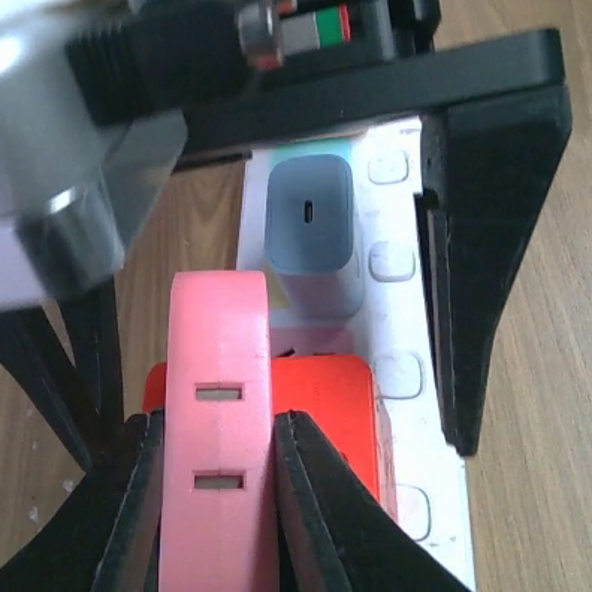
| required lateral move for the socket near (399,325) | right |
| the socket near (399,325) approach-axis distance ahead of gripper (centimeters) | 9.7 |
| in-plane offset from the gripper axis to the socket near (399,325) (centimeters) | 6.2 right, 4.1 down |
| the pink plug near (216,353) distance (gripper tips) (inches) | 0.7 |
